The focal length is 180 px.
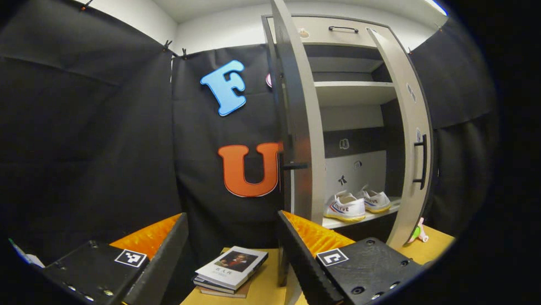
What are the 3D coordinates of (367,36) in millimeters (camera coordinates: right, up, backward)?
(355, 412, -403)

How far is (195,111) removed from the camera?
0.844 metres

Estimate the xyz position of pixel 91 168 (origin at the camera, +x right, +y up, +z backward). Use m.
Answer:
(-0.596, -0.082, -0.369)

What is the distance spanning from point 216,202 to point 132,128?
57.8 centimetres

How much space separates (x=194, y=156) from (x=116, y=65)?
0.632 meters

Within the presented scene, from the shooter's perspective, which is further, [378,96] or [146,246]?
[378,96]

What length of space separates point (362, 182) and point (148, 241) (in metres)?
0.803

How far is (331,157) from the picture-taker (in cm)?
71.0

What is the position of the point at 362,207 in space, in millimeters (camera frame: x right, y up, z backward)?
(261, -172, -425)

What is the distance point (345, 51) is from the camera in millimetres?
454

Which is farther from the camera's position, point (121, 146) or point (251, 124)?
point (251, 124)

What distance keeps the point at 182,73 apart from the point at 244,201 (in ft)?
2.909

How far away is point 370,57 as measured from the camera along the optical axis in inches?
18.95

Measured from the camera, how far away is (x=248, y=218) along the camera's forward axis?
0.873m

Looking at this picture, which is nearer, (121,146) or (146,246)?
(146,246)

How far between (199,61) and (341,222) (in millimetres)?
1113

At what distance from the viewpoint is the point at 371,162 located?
2.317 ft

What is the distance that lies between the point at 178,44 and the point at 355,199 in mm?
1837

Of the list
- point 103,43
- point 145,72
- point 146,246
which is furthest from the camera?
point 145,72

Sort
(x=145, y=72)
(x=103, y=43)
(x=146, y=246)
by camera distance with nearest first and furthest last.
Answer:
1. (x=146, y=246)
2. (x=103, y=43)
3. (x=145, y=72)

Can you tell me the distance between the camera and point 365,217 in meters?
0.421

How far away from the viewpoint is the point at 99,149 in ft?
1.346

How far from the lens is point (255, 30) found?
46.60 inches
